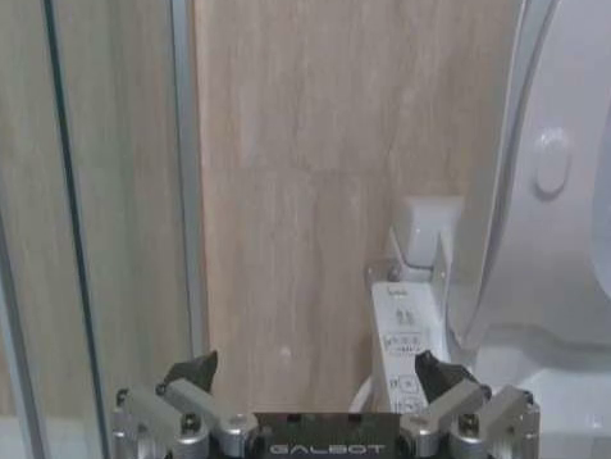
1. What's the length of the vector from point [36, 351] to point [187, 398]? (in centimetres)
27.2
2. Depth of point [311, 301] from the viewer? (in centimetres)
79.2
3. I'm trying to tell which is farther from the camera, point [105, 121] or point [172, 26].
point [172, 26]
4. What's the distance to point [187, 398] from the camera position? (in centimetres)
13.2
